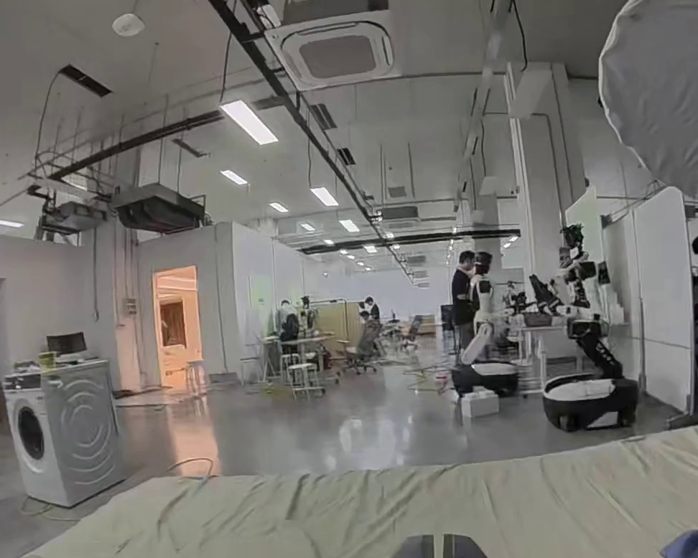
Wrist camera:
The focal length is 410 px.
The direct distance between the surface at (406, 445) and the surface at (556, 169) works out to 5.04 meters.
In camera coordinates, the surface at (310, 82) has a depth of 3.77 meters.
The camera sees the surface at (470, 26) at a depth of 5.20 meters.
